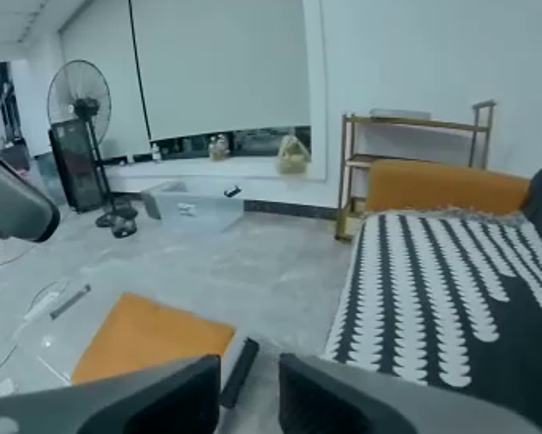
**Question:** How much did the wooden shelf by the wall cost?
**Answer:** Can't tell from the photo.

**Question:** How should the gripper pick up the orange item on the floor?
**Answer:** Pinch an edge and lift gently.

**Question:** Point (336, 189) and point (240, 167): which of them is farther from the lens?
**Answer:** point (240, 167)

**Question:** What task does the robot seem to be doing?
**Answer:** Possibly tidying the room, but it's not certain.

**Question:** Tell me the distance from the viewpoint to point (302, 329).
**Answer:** 81 centimeters

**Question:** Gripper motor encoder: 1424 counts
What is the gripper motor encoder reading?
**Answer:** The gripper motor encoder reads 1424 counts.

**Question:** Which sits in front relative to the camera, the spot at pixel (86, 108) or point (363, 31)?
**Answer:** point (363, 31)

